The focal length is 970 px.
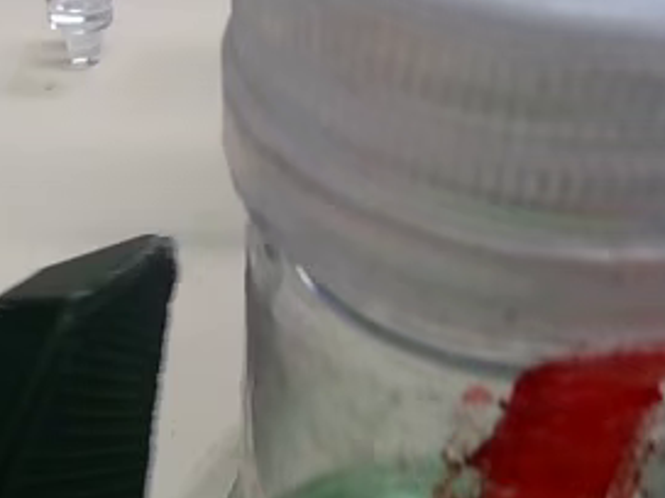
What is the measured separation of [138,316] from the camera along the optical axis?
8.8 centimetres

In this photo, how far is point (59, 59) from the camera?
423 millimetres

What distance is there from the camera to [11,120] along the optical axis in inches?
15.10

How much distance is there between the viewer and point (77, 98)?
39.7 centimetres

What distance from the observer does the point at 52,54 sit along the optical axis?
0.426 m

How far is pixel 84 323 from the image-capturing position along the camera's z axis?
0.249 ft

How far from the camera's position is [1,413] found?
2.62 inches
